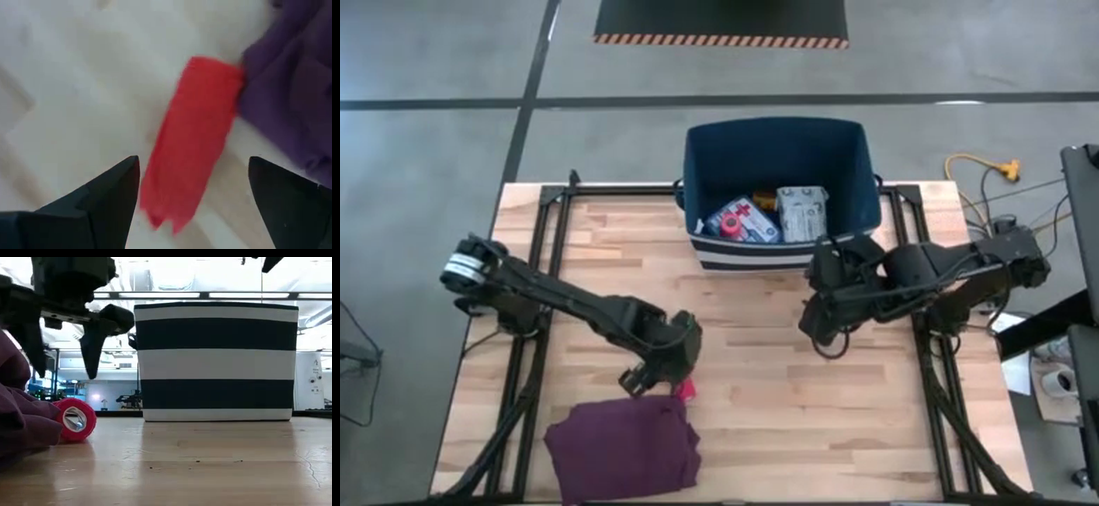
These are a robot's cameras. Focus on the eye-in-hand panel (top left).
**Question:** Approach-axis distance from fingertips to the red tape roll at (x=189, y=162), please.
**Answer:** 5.2 centimeters

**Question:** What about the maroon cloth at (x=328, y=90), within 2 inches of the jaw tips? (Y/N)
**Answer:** N

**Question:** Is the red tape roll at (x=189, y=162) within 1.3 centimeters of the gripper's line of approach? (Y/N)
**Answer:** N

